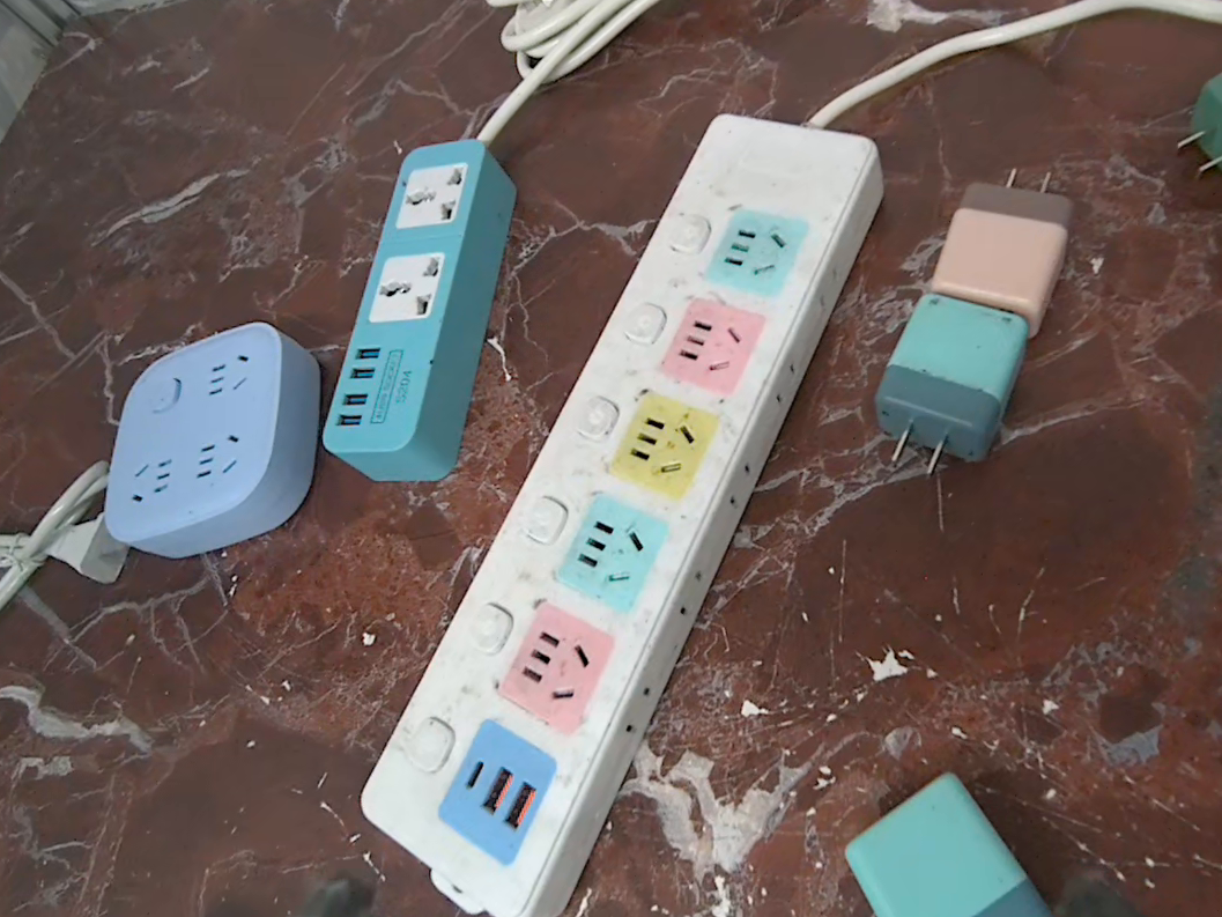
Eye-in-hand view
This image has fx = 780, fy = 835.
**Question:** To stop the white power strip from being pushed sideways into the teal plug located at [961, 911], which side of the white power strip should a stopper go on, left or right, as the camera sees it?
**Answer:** right

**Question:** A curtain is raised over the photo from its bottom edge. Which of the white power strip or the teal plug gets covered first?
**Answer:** the teal plug

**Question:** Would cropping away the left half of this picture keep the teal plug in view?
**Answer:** yes

